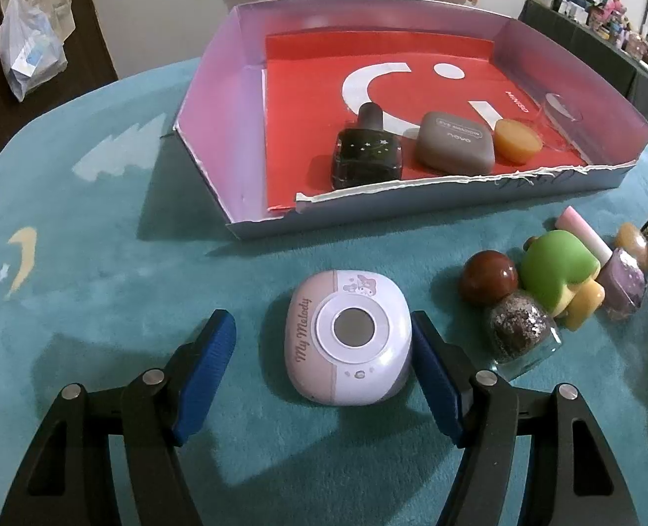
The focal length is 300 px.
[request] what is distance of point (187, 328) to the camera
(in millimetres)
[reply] Roughly 124 mm.
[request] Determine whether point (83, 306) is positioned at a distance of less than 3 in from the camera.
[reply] No.
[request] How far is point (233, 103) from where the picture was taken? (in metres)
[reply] Roughly 0.161 m.
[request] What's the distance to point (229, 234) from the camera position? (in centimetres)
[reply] Roughly 14.9 cm.
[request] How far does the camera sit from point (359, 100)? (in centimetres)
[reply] Roughly 21.0 cm.
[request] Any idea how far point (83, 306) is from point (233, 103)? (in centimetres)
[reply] Roughly 14.8 cm.
